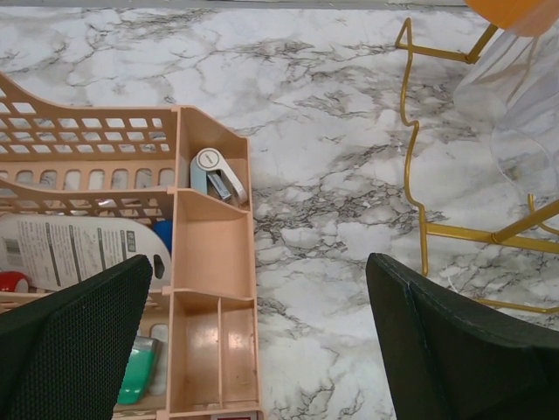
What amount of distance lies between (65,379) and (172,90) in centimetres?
41.1

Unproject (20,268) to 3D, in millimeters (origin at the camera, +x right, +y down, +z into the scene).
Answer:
(-228, 51, 327)

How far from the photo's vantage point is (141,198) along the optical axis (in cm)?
30.4

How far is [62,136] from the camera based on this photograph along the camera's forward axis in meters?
0.373

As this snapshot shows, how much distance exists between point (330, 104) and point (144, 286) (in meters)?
0.376

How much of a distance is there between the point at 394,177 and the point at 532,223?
148mm

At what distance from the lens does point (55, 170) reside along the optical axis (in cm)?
38.8

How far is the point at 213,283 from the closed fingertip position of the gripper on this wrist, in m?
0.195

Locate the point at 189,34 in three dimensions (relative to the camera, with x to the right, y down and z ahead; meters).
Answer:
(-0.117, -0.226, 0.488)

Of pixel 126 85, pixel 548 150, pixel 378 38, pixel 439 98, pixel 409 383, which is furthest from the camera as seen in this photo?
pixel 378 38

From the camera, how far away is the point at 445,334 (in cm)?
8.3

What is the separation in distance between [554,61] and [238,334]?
11.82 inches

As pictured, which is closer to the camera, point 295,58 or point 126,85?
point 126,85

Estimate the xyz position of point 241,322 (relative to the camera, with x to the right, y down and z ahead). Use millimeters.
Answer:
(-34, 99, 332)

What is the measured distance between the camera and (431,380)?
0.091 meters

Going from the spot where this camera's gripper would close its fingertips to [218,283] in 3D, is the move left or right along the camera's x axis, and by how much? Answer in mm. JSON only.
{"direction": "left", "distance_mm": 45}

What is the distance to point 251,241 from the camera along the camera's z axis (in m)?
0.337

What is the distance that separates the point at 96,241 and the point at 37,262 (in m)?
0.064

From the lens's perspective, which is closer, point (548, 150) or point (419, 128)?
point (548, 150)

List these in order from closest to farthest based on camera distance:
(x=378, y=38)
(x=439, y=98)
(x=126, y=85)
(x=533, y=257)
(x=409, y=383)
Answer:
1. (x=409, y=383)
2. (x=533, y=257)
3. (x=126, y=85)
4. (x=439, y=98)
5. (x=378, y=38)

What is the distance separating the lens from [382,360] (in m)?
0.346

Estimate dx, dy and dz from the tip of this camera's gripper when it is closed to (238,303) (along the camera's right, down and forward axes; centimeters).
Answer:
(-2.6, 5.7, 16.6)

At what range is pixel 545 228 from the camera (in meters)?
0.406

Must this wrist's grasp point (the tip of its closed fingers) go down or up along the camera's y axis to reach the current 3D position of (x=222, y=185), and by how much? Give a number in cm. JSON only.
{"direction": "up", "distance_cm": 4.5}

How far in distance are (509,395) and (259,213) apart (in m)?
0.339

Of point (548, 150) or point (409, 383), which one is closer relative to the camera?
point (409, 383)

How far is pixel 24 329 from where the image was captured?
0.075 metres
